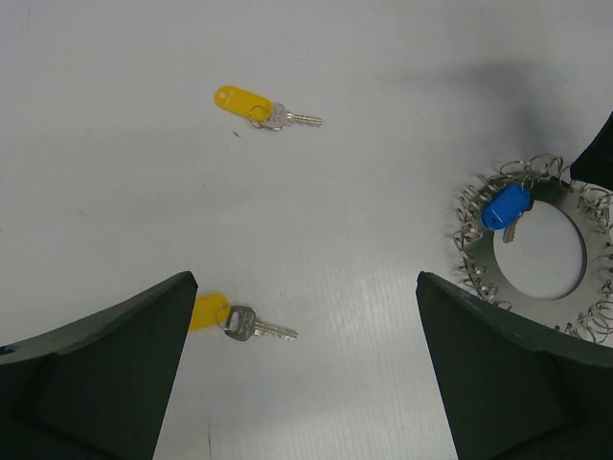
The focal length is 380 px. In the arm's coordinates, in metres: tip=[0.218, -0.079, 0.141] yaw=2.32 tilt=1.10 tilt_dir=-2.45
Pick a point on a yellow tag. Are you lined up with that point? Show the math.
Yellow tag: pixel (245, 104)
Spot straight below the gripper: (285, 297)
Gap right in the picture: about -0.035 m
Gap up in the picture: about 0.154 m
Picture right, in the arm's axes = (cos(yaw), sin(yaw)) = (cos(2.32), sin(2.32)) = (-0.681, 0.732)
Picture up, in the arm's axes = (-sin(yaw), cos(yaw)) = (-0.732, -0.681)
Move = gap right * picture right + gap up * picture up = -0.035 * (-0.681, 0.732) + 0.154 * (-0.732, -0.681) = (-0.089, -0.130) m
Target = tip + move = (0.218, -0.079) + (-0.089, -0.130) = (0.129, -0.209) m
Length of the move = sqrt((-0.089)^2 + (-0.130)^2) = 0.158 m
Lined up (within 0.02 m)? 0.158 >= 0.02, so no
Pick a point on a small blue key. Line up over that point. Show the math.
Small blue key: pixel (513, 200)
Spot straight below the gripper: (285, 297)
Gap right in the picture: about 0.191 m
Gap up in the picture: about 0.082 m
Picture right, in the arm's axes = (cos(yaw), sin(yaw)) = (cos(2.32), sin(2.32)) = (-0.681, 0.732)
Picture up, in the arm's axes = (-sin(yaw), cos(yaw)) = (-0.732, -0.681)
Move = gap right * picture right + gap up * picture up = 0.191 * (-0.681, 0.732) + 0.082 * (-0.732, -0.681) = (-0.190, 0.084) m
Target = tip + move = (0.218, -0.079) + (-0.190, 0.084) = (0.028, 0.005) m
Length of the move = sqrt((-0.190)^2 + 0.084^2) = 0.208 m
Lined up before the move (within 0.02 m)? 0.208 >= 0.02, so no
